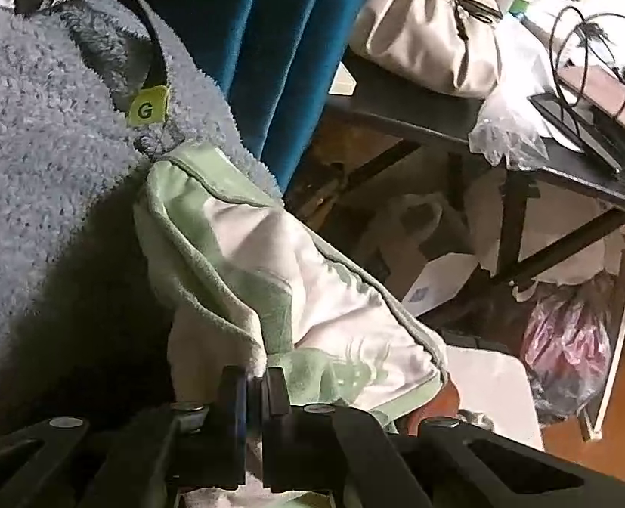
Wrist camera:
Estimate the camera's range to the spot at pixel (583, 48). Round it. Answer in a sentence. The spot at pixel (583, 48) sits 0.9m from the camera.
Estimate the camera's range to the spot at pixel (381, 186). Round it. Answer in a sentence. The spot at pixel (381, 186) sits 1.3m from the camera.
Estimate the camera's range to the spot at pixel (573, 313). Round it. Answer in a sentence. The spot at pixel (573, 313) sits 1.2m from the camera.
